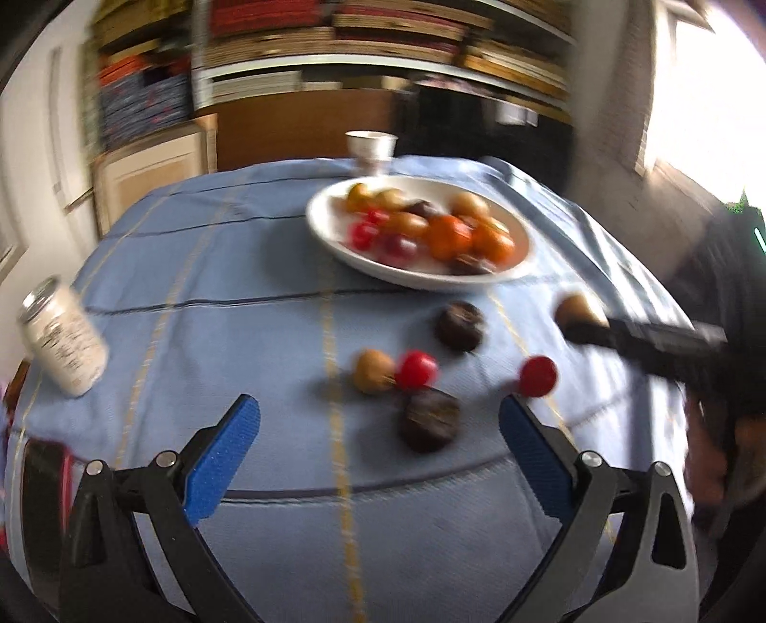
I'm trying to tell which is farther from the camera, the small tan fruit or the dark mangosteen. The dark mangosteen.
From this vantage point, how far off is the paper cup (cm)? Roughly is fine. 44 cm.
How far does the red tomato lie from the point of view of this shot (cm)? Roughly is fine. 18 cm.
Looking at the picture, what's the actual width of the dark mangosteen (cm)? Roughly is fine. 4 cm.
How far do you reckon the paper cup at (x=371, y=149) is from the small tan fruit at (x=373, y=371) (cm)? Roughly is fine. 41 cm.
Tell me if the small tan fruit would slide into a 6 cm opening without touching the sides. True or false? True.
